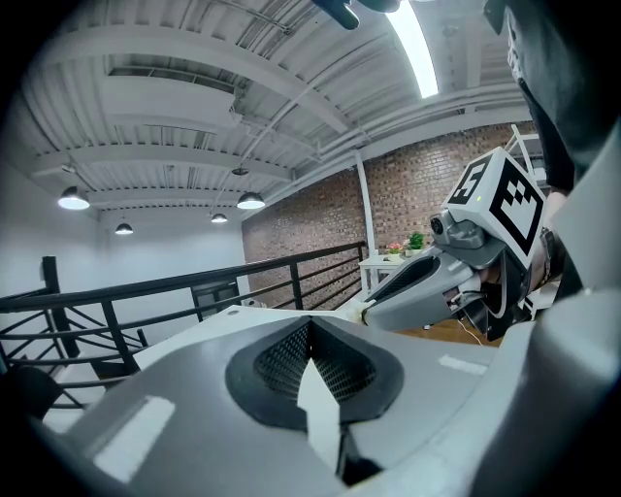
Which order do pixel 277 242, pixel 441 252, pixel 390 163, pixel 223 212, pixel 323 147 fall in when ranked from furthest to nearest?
pixel 223 212 → pixel 277 242 → pixel 323 147 → pixel 390 163 → pixel 441 252

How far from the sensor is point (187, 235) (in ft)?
14.095

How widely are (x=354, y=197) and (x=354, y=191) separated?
10.9cm

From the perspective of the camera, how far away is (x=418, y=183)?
177.8cm

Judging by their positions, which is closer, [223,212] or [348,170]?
[348,170]

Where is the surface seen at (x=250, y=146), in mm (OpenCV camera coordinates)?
(-927, -1541, 1928)

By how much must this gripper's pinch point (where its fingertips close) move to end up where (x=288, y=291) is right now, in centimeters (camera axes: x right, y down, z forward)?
(-62.7, 125.8, 388.5)

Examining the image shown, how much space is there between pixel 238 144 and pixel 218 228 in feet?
12.761

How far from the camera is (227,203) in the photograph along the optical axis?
16.681 ft

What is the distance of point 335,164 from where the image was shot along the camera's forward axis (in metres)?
2.689

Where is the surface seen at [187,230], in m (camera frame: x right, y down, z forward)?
(-4.356, -0.522, 4.297)

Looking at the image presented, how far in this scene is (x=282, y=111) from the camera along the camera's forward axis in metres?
1.365

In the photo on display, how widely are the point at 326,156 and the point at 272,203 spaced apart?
2.397m

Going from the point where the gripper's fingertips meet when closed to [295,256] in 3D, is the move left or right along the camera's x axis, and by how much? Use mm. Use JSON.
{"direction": "left", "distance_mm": 151}

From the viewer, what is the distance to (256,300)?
18.557 feet

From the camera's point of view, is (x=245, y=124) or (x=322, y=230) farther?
(x=322, y=230)

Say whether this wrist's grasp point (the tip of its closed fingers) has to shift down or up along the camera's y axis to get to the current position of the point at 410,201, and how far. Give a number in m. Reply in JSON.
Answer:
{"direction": "up", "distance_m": 0.711}

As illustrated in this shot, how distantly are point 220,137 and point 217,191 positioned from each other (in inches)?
90.52

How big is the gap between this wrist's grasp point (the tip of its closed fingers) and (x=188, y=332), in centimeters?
74.3

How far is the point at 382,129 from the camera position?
1.614 metres

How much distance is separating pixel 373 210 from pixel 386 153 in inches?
38.48

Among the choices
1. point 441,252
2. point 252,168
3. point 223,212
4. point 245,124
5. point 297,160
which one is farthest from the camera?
point 223,212

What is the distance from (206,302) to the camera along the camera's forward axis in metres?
4.854

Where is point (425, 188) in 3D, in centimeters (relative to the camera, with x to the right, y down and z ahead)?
(165.7, -81.6, 172.2)

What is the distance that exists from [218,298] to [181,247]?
2505mm

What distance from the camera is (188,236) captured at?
169.83 inches

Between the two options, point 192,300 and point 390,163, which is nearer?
point 390,163
